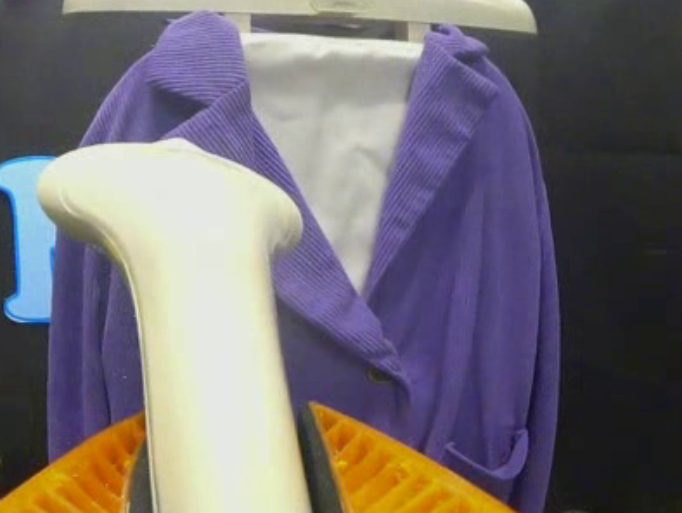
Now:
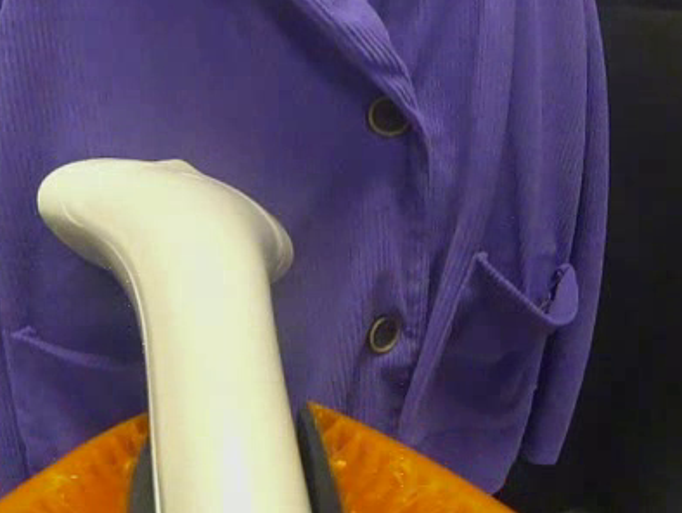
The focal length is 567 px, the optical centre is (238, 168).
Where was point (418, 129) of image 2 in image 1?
[401, 381]
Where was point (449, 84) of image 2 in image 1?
[427, 337]
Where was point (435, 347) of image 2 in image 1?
hidden
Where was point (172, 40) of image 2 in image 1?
hidden
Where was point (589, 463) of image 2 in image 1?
out of view
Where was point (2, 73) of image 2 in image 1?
[120, 372]
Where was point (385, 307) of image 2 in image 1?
hidden
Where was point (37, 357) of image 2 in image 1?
out of view
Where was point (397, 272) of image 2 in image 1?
hidden
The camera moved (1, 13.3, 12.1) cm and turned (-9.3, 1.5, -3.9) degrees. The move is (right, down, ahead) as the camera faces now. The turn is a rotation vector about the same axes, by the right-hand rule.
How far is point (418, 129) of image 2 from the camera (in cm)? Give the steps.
Same point in image 1: (401, 381)
Lens distortion: too large to triangulate
Depth by eye ≈ 24.8 cm
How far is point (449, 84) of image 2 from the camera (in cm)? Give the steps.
Same point in image 1: (427, 337)
Lens distortion: too large to triangulate
Depth by eye ≈ 25.9 cm
